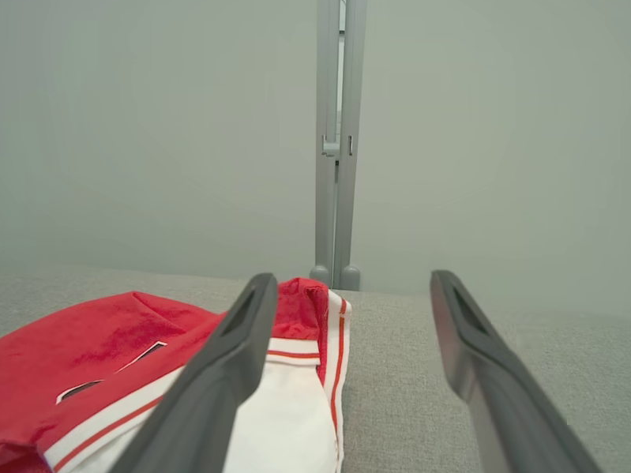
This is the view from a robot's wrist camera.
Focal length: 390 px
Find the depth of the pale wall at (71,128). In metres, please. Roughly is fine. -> 0.68
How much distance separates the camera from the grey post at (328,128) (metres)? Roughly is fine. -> 0.63
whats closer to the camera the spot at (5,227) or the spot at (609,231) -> spot at (609,231)
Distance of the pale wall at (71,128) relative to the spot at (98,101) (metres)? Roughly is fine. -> 0.07
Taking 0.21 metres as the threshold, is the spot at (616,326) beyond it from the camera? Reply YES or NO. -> YES
